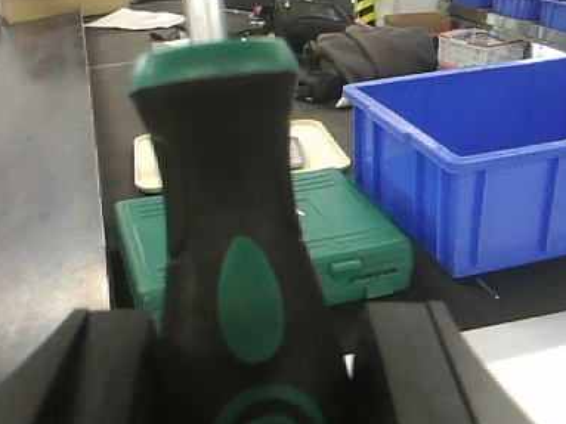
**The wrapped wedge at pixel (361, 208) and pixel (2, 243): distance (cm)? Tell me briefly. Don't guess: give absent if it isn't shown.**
absent

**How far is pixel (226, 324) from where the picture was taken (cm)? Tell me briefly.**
The camera is 9.8 cm from pixel (226, 324).

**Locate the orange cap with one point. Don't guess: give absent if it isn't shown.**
absent

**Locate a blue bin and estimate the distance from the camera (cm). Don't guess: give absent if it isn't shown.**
(541, 160), 88.8 cm

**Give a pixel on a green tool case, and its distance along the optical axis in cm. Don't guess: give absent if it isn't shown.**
(334, 241), 89.4 cm

